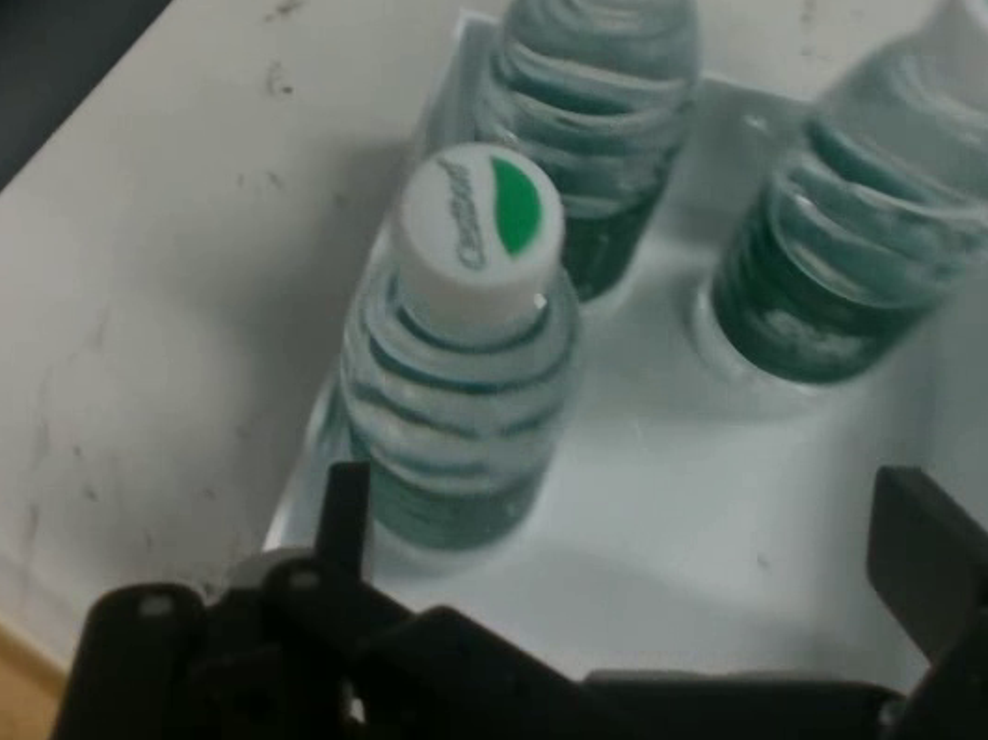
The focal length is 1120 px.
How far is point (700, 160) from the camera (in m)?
0.402
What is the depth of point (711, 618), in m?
0.362
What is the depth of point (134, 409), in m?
0.388
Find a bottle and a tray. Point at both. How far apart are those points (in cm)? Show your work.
Bottle: pixel (588, 79), depth ≈ 27.4 cm
Tray: pixel (693, 540), depth ≈ 37.2 cm
Offset in the image plane ≈ 14.2 cm
Depth offset = 37.2 - 27.4 = 9.8 cm
Total distance = √(offset in the image plane² + depth offset²) = √(14.2² + 9.8²) = 17.3 cm
